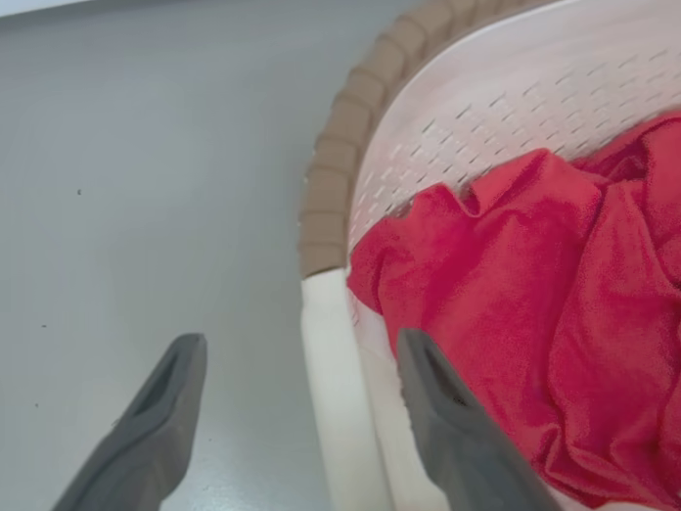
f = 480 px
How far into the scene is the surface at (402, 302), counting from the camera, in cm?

21.1 cm

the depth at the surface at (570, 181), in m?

0.210 m

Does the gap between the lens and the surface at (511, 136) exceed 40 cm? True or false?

False

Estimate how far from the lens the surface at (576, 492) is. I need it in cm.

19.2 cm

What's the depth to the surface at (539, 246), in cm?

21.7 cm

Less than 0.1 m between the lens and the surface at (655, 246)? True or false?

False

